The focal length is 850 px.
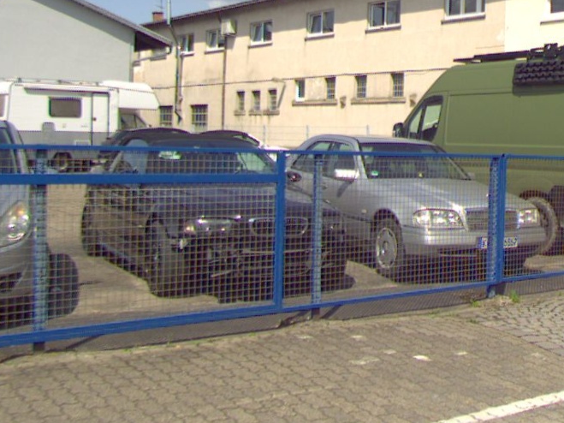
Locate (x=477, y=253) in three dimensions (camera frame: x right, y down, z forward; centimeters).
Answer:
(177, 38, 757)

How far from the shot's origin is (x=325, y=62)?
33958mm

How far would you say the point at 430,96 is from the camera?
12272 mm

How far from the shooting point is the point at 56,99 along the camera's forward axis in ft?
89.5

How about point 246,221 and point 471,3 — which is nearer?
point 246,221

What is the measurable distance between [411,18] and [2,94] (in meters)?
13.5

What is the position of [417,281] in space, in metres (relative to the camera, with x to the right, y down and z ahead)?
(1.39, 0.69, 8.61)

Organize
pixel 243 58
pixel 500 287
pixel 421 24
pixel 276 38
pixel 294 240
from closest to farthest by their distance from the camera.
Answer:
pixel 294 240 < pixel 500 287 < pixel 421 24 < pixel 276 38 < pixel 243 58

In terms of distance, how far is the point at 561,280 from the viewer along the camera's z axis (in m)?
8.44

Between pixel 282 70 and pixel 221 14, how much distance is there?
621cm

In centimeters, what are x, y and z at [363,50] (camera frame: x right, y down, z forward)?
(311, -587, 3184)

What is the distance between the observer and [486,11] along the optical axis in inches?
1038

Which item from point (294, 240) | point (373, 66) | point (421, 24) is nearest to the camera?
point (294, 240)

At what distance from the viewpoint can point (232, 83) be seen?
132 ft

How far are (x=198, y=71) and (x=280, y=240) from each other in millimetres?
36799

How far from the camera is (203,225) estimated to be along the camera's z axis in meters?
7.17

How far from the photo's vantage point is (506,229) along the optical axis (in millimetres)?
7596

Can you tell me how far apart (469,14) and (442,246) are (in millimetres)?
20689

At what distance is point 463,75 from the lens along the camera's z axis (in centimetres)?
1172

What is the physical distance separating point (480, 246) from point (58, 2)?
29.2 meters

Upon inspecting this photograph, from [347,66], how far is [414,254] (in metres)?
25.1

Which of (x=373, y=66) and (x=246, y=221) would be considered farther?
(x=373, y=66)

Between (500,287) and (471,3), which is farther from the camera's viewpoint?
(471,3)
